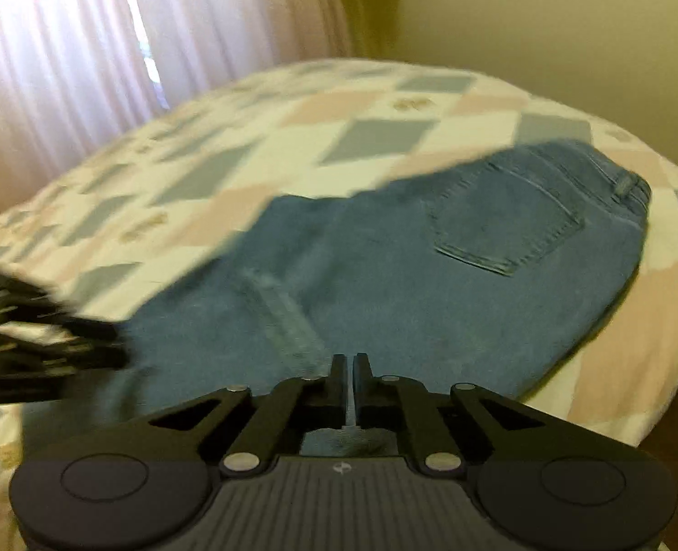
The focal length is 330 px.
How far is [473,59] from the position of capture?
1.460m

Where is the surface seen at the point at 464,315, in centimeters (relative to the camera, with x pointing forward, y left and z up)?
(22.1, -8.6, -2.7)

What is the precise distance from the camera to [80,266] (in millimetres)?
435

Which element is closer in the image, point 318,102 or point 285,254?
point 285,254

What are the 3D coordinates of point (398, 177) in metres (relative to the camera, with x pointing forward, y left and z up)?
(0.319, -0.058, 0.095)

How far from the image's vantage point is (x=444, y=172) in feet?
1.028

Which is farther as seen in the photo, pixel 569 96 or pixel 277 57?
pixel 277 57

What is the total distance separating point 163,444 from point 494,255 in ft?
0.825

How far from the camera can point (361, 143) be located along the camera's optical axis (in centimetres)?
47.2

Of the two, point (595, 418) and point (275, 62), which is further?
point (275, 62)

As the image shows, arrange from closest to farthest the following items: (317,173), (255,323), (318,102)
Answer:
(255,323) → (317,173) → (318,102)

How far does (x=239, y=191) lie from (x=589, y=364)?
1.466ft

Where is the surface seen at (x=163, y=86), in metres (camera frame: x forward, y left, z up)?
(1.456, 0.946, 1.023)

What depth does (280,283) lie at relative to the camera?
27.3 cm

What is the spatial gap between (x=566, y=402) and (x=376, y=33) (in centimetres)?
248.2

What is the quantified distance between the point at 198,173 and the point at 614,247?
0.588 meters

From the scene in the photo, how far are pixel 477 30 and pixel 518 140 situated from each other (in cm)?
147.0

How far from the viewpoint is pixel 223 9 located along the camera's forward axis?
4.461ft

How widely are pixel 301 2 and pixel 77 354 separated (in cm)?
212.5

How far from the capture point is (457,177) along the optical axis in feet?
1.000

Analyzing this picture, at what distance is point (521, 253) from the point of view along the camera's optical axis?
0.795ft

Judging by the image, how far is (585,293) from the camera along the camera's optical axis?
0.210 m

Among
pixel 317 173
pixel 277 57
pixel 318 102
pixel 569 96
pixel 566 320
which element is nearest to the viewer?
pixel 566 320
